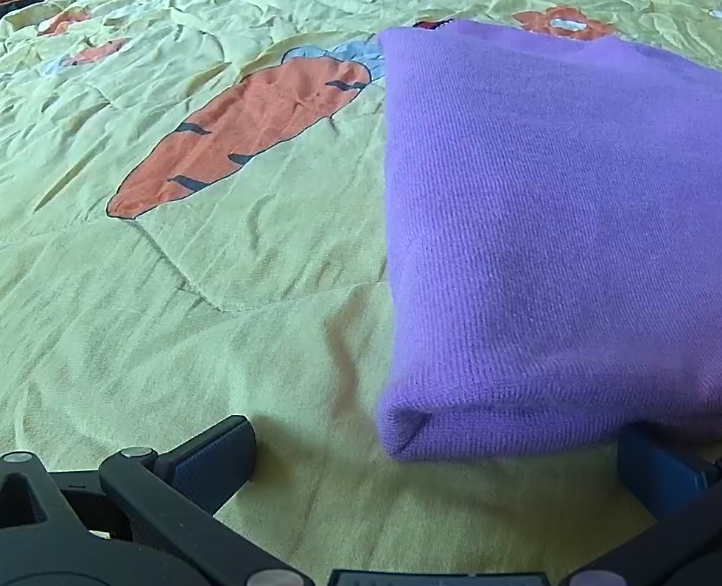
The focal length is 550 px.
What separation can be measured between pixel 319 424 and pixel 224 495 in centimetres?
3.8

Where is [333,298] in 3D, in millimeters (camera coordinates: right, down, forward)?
(-9, 2, 187)

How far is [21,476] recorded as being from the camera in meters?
0.08

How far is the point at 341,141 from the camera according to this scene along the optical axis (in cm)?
27.4

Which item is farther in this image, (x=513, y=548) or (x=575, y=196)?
(x=575, y=196)

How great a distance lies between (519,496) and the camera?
0.421 feet

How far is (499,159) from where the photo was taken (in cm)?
17.1

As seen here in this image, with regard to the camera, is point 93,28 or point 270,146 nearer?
point 270,146

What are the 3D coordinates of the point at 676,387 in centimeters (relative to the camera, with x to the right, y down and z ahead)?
(7.9, 2.4, 12.2)

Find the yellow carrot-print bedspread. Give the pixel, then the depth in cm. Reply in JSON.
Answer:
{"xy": [115, 319], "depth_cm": 19.2}

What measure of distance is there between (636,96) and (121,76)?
368mm

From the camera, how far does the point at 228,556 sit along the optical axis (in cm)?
6.7

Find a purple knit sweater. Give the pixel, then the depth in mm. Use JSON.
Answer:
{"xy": [631, 245], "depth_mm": 160}

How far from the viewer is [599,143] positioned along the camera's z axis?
0.19m

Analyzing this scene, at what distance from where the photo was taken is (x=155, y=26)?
19.33 inches

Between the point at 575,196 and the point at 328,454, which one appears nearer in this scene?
the point at 328,454

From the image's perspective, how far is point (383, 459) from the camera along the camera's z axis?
141 millimetres

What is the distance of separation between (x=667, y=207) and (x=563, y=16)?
0.36 meters

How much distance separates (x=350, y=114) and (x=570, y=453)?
22.5 cm
